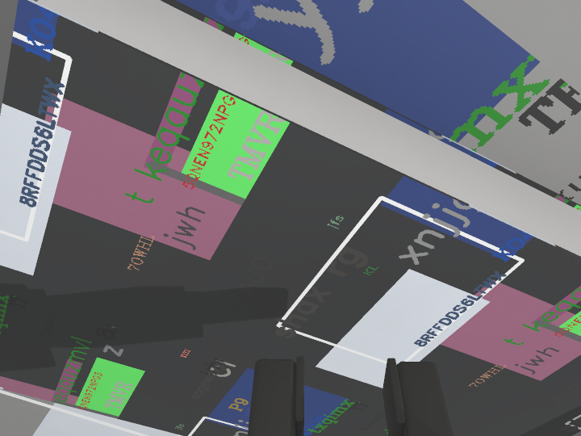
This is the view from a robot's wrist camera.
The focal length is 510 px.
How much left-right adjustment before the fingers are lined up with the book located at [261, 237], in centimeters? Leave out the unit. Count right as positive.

-2.2

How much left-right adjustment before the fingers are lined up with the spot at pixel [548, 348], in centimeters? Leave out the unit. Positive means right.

7.0

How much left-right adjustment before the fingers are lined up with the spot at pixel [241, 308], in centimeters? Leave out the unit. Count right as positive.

-2.9

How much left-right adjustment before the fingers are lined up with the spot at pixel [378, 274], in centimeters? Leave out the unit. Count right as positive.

1.1

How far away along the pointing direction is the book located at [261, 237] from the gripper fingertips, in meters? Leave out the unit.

0.028

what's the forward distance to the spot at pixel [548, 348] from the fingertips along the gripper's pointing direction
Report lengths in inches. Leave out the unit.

1.3

